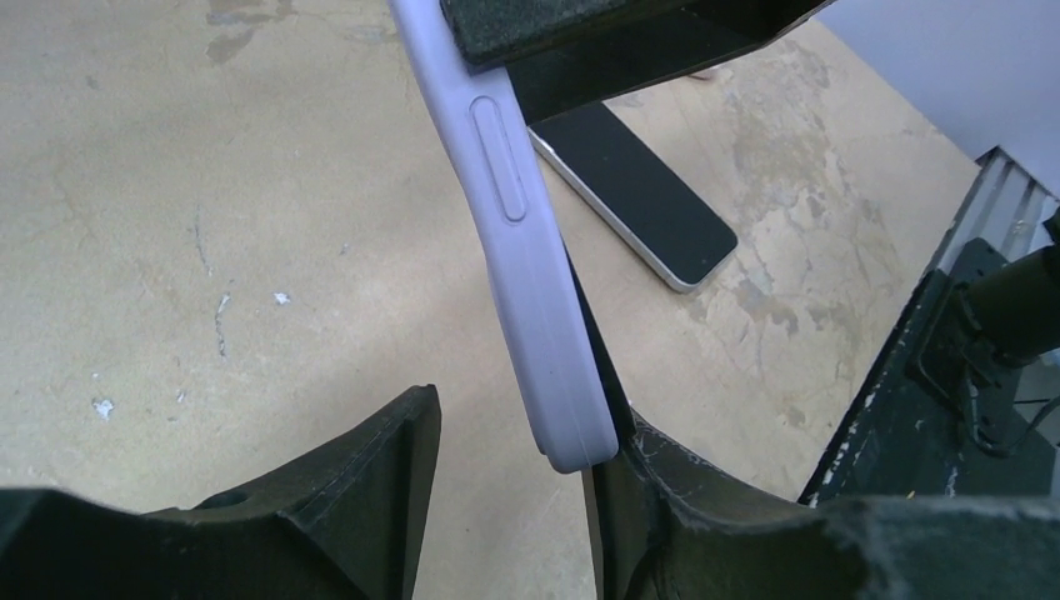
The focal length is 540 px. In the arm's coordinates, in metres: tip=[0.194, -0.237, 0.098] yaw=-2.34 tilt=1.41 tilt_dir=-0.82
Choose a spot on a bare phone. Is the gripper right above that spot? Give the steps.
Bare phone: pixel (679, 236)
Spot straight below the gripper: (447, 475)
Gap right in the image: about 0.122 m
Gap up in the image: about 0.146 m
Image right, in the arm's axes = (cos(yaw), sin(yaw)) = (cos(-2.34), sin(-2.34)) = (-0.696, -0.718)
Image up, in the arm's axes = (-sin(yaw), cos(yaw)) = (0.718, -0.696)
Move = gap right * image right + gap up * image up = 0.122 * (-0.696, -0.718) + 0.146 * (0.718, -0.696) = (0.020, -0.189) m
Goal = tip + move = (0.194, -0.237) + (0.020, -0.189) = (0.214, -0.426) m
Length of the move = sqrt(0.020^2 + (-0.189)^2) = 0.190 m
Lined up (within 0.02 m)? 0.190 >= 0.02, so no
